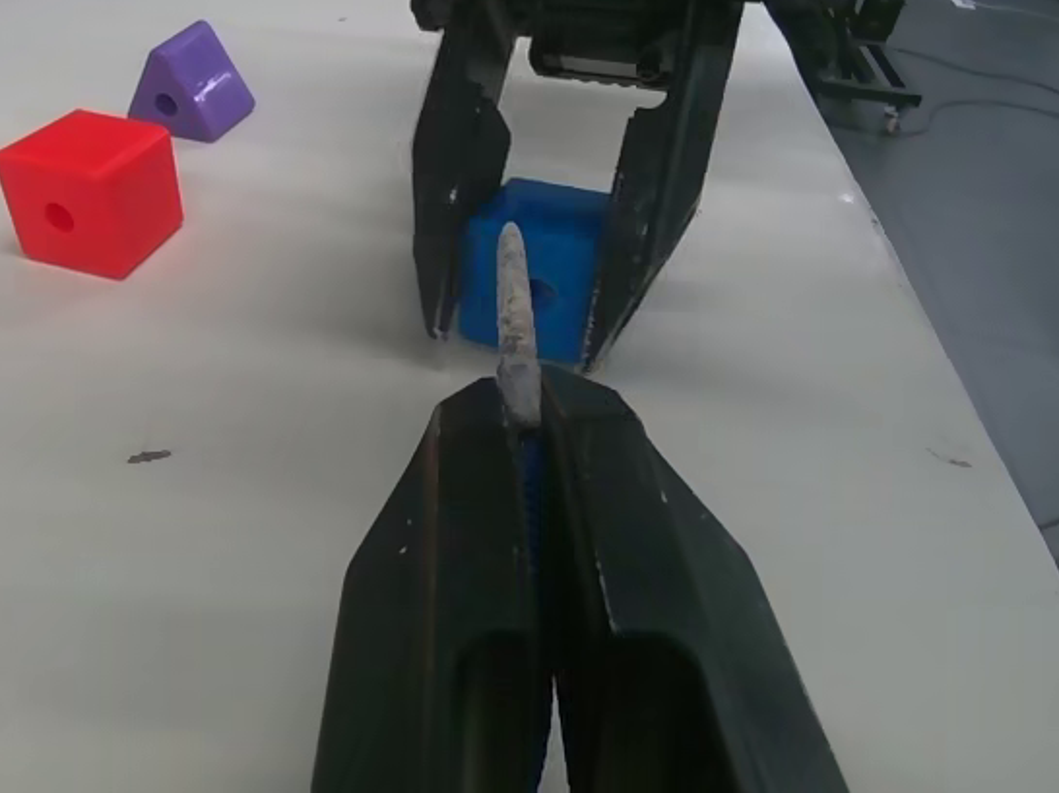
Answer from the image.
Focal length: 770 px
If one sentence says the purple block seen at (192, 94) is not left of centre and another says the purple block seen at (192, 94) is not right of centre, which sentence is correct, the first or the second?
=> The second.
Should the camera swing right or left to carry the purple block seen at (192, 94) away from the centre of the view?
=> Right.
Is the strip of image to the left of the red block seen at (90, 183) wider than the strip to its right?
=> No.
